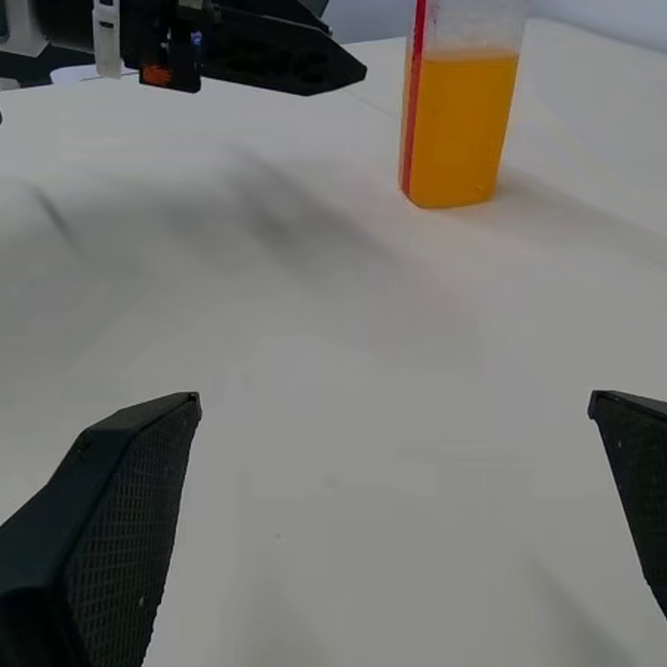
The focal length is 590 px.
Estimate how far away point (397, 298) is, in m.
0.281
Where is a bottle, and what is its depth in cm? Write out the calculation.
Location: (460, 98)
Endpoints: (404, 96), (511, 108)
Apparent size = sqrt((511 - 404)**2 + (108 - 96)**2) = 108 px
True size ~ 6.2 cm
Depth = focal length * true size / apparent size = 590 * 6.2 / 108 = 33.9 cm
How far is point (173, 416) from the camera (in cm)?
9.0
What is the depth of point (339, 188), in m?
0.373
